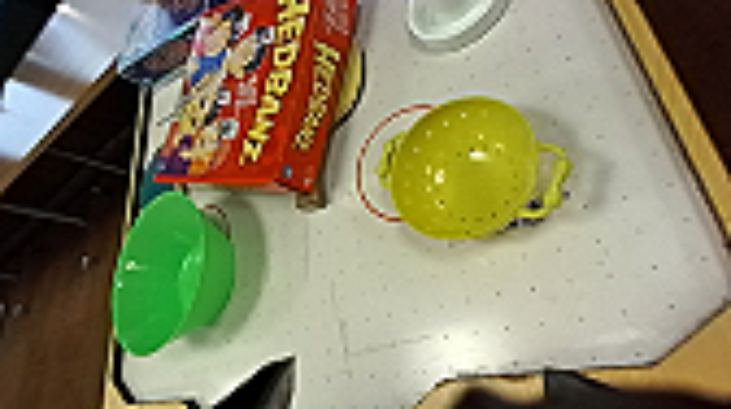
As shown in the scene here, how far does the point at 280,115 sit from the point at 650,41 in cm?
33.2

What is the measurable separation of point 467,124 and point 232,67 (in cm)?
34.0

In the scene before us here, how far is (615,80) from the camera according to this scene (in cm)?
30.2

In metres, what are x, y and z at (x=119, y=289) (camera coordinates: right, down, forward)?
(-0.341, 0.119, 0.547)

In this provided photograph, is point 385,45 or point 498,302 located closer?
point 498,302

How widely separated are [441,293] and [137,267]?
45.9cm

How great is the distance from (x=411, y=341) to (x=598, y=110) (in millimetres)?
244

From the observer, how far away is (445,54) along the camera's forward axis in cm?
41.1

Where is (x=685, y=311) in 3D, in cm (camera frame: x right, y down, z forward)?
(19.8, 6.6, 24.2)

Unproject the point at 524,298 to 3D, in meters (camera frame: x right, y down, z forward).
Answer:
(0.123, 0.072, 0.302)

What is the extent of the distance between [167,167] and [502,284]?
1.565 feet

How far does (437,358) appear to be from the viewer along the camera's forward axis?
0.332 meters

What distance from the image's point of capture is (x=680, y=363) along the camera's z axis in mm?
227

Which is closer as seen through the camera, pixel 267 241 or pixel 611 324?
pixel 611 324

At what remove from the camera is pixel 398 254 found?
0.383 meters

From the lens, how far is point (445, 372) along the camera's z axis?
1.063 ft

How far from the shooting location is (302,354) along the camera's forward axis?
423mm

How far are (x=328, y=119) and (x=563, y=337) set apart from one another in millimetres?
315

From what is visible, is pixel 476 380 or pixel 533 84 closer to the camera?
pixel 476 380

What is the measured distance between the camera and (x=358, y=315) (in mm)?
392

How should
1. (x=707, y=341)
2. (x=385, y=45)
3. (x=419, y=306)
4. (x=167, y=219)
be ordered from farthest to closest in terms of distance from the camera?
(x=167, y=219), (x=385, y=45), (x=419, y=306), (x=707, y=341)

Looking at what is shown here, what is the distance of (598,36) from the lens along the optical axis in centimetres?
31.8

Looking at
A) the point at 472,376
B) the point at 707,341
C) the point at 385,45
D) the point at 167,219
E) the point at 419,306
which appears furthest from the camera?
the point at 167,219
